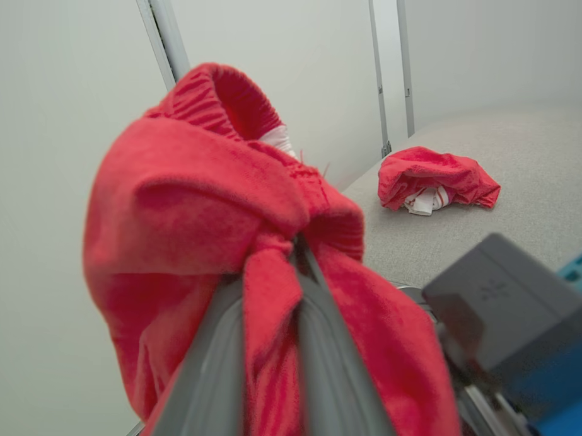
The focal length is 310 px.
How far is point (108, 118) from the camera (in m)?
0.552
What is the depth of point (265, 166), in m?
0.083
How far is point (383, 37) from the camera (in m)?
1.249
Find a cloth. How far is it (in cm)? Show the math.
Position in the image: (415, 169)
Edges: (379, 179), (489, 176)
Size in the image = sqrt((489 - 379)^2 + (179 - 176)^2) = 110 px
Real size: about 18.0 cm
Depth = focal length * real size / size in the image = 310 * 18.0 / 110 = 50.7 cm
